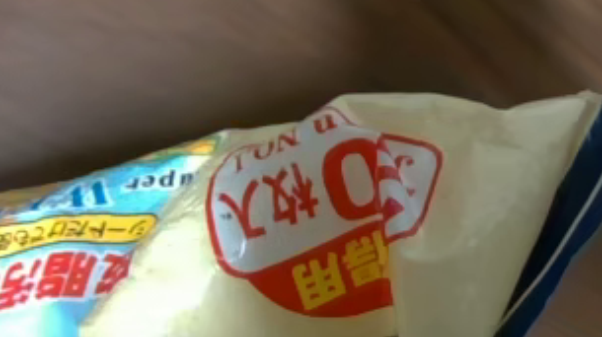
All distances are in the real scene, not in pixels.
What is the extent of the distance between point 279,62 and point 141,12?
0.132 feet

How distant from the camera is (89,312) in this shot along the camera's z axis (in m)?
0.134

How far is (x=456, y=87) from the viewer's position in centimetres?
20.8

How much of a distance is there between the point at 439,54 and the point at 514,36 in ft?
0.099

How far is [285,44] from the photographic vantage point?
0.197 m

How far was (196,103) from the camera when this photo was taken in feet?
0.625

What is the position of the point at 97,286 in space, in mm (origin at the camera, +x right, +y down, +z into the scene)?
(-39, 23, 136)

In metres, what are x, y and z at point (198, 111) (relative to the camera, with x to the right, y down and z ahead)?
(-0.028, -0.016, 0.191)

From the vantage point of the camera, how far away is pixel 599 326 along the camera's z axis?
214 millimetres

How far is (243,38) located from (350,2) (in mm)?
36

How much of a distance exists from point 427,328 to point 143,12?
0.139 metres

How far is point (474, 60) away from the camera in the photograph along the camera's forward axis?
8.28 inches

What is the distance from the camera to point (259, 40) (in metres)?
0.195

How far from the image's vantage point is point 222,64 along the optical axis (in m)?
0.193

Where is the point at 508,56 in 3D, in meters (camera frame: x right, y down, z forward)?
(0.072, -0.039, 0.213)

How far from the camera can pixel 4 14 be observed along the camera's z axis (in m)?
0.182

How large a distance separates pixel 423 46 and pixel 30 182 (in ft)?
0.395
